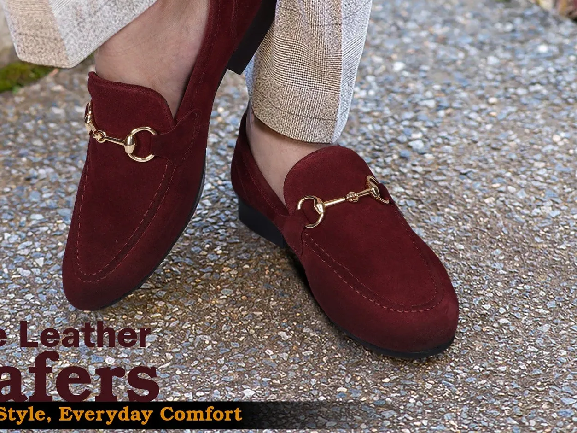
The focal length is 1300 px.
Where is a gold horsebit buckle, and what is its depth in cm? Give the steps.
Pixel: (346, 199)
Edges: (297, 209), (379, 188)
Span in pixels = √((379 - 297)² + (209 - 188)²) = 85 px
True span ≈ 6.1 cm
Depth = focal length · true span / span in pixels = 1300 · 6.1 / 85 = 93.3 cm
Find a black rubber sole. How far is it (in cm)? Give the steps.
Pixel: (278, 239)
Edges: (238, 208), (412, 359)
Span in pixels = √((412 - 238)² + (359 - 208)²) = 230 px
True span ≈ 18.0 cm
Depth = focal length · true span / span in pixels = 1300 · 18.0 / 230 = 101.7 cm
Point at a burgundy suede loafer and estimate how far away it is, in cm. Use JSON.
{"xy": [157, 142], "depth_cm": 91.0}
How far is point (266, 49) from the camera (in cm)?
96.2
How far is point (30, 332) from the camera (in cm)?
94.9
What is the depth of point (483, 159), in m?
1.12
